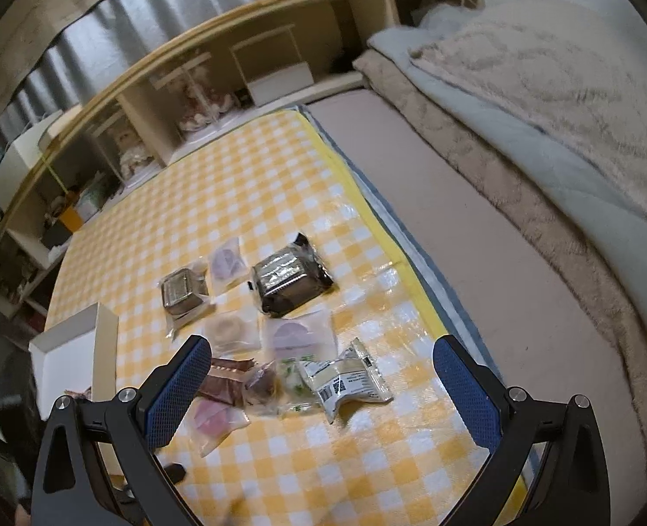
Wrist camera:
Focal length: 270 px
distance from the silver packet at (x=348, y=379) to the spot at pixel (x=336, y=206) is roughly 22 centimetres
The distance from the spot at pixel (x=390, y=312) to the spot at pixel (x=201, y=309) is 23 centimetres.
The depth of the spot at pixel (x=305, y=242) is 31 centimetres.
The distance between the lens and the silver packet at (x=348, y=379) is 20 centimetres.
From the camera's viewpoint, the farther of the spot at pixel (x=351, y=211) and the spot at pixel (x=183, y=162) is the spot at pixel (x=183, y=162).
